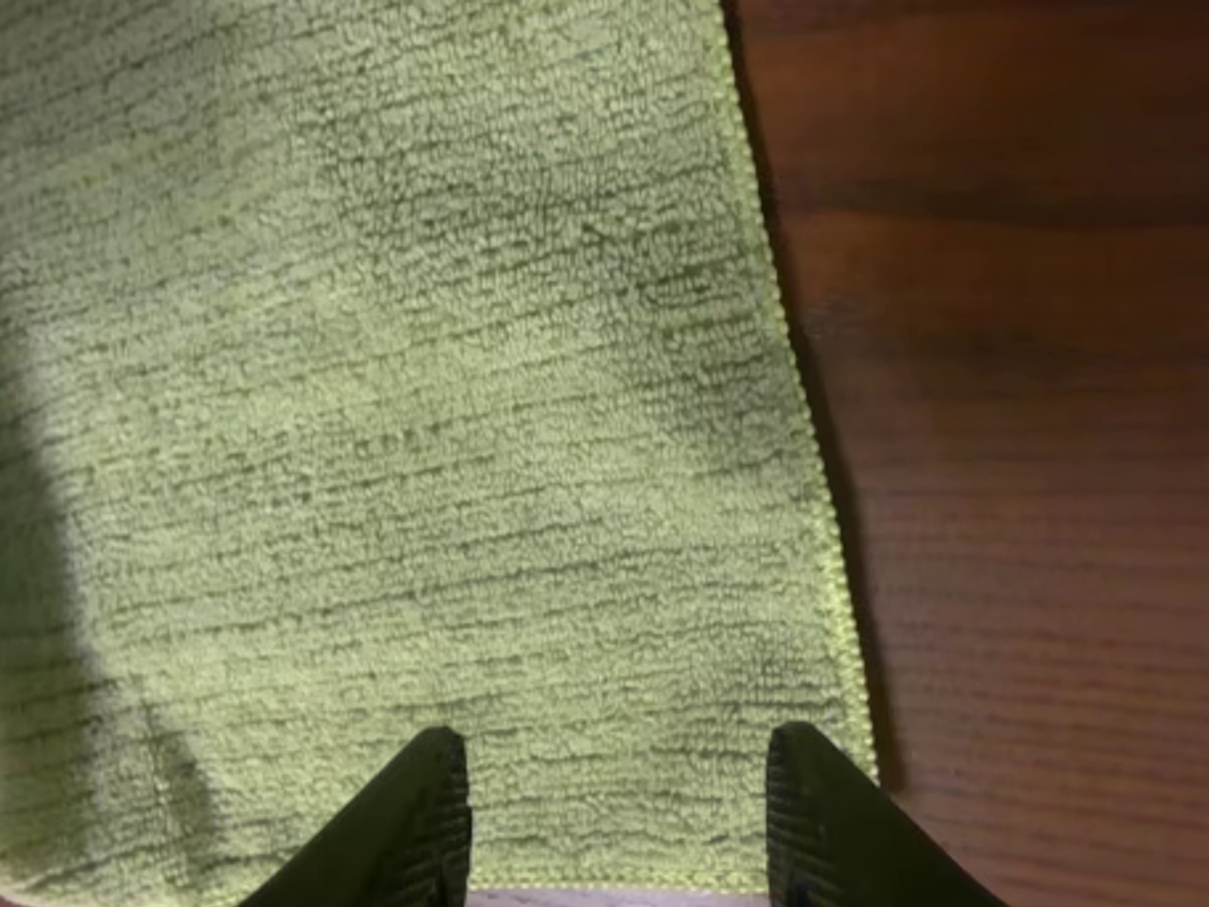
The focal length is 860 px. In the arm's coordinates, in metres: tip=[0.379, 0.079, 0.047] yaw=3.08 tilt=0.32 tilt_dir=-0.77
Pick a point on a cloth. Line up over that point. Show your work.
Cloth: pixel (377, 399)
Spot straight below the gripper: (688, 605)
Error right in the image ≈ -0.057 m
Error up in the image ≈ 0.034 m
Image right, in the arm's axes = (cos(yaw), sin(yaw)) = (cos(3.08), sin(3.08)) = (-0.998, 0.062)
Image up, in the arm's axes = (-sin(yaw), cos(yaw)) = (-0.062, -0.998)
Move = error right × image right + error up × image up = -0.057 × (-0.998, 0.062) + 0.034 × (-0.062, -0.998) = (0.055, -0.037) m
Target = tip + move = (0.379, 0.079) + (0.055, -0.037) = (0.434, 0.042) m
Length of the move = √(0.055² + (-0.037)²) = 0.066 m
Lined up before moving (within 0.02 m)? 0.066 ≥ 0.02, so no
